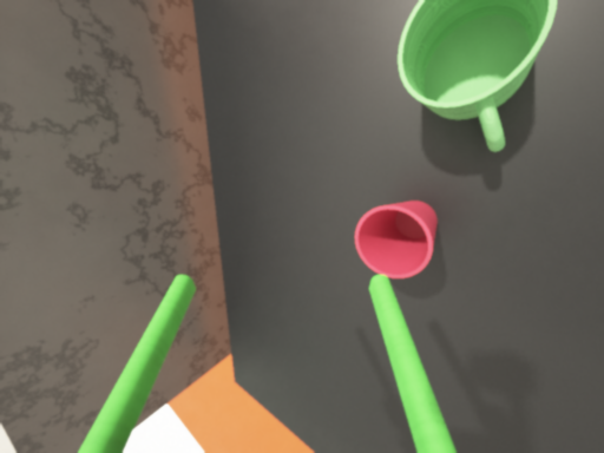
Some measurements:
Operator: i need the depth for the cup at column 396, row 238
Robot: 276 mm or so.
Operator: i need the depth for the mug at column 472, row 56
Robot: 213 mm or so.
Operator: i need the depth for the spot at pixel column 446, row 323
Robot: 286 mm or so.
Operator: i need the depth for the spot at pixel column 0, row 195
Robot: 350 mm or so.
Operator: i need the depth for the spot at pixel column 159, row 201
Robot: 527 mm or so.
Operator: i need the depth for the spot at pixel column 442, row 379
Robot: 306 mm or so.
